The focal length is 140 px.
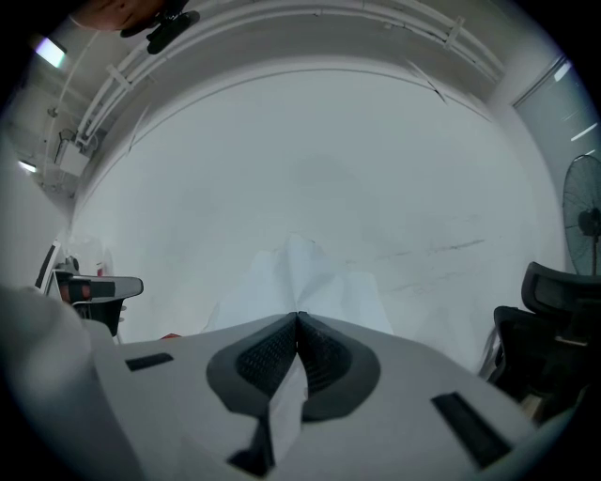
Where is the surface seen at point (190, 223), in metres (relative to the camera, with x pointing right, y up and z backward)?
(-0.421, 0.071, -0.455)

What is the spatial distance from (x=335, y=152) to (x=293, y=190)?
0.686 feet

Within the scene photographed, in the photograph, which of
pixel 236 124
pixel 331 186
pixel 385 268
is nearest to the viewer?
pixel 385 268

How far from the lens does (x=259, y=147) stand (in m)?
0.469

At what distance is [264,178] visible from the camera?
451 millimetres

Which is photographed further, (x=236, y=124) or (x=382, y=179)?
(x=236, y=124)

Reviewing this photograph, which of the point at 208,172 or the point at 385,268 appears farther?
the point at 208,172

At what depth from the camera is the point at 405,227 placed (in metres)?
0.395

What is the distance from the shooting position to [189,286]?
0.426 meters

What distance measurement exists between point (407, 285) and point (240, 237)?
0.549 meters

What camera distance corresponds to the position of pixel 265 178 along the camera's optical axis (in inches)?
17.74

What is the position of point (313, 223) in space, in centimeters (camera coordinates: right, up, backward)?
(3.6, 5.6, -41.9)

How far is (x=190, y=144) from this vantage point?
0.509 m

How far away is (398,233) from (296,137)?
49.5 centimetres

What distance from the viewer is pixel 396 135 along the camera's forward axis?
1.432 ft

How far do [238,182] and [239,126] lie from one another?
305 mm

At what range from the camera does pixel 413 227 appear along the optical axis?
392 millimetres

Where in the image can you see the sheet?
(303, 273)
